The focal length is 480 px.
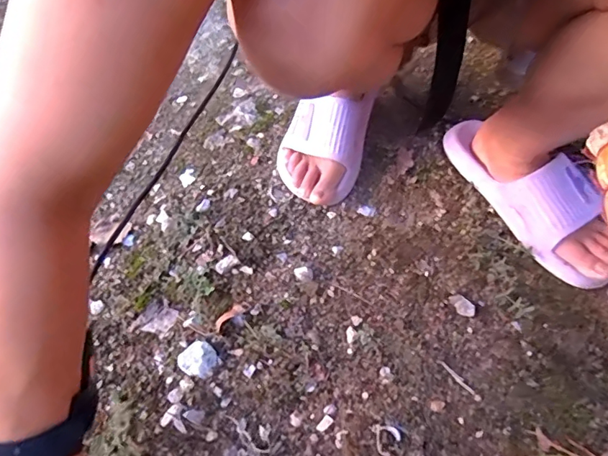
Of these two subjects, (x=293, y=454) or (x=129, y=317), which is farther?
(x=129, y=317)

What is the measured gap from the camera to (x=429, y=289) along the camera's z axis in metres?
0.550

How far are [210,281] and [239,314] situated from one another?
0.057m

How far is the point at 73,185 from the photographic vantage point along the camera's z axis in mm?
242

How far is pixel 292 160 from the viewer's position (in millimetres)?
631

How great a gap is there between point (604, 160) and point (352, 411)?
340 mm

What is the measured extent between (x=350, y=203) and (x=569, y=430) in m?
0.334

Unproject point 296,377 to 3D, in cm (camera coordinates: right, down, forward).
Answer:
(-0.8, 15.5, 50.7)

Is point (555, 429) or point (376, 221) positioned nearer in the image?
point (555, 429)

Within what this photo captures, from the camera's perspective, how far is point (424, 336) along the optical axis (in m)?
0.516

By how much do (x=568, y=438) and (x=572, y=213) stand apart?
0.747ft

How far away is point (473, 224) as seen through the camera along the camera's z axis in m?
0.587

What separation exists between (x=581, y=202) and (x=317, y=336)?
328 millimetres

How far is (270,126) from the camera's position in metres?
0.709

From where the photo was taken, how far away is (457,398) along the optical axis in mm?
481

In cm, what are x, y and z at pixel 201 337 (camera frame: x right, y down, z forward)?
(-11.2, 11.9, 52.9)

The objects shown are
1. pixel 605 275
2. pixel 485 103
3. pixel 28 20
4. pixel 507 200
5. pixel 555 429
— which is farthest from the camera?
pixel 485 103

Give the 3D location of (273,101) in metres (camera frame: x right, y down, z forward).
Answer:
(-0.048, -0.201, 0.749)

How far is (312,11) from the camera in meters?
0.233

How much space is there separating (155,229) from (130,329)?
0.131 metres

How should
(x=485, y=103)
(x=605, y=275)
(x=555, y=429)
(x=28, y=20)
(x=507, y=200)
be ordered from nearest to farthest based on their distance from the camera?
(x=28, y=20)
(x=555, y=429)
(x=605, y=275)
(x=507, y=200)
(x=485, y=103)

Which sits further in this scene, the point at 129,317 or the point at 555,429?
the point at 129,317

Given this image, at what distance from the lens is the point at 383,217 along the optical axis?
0.605m
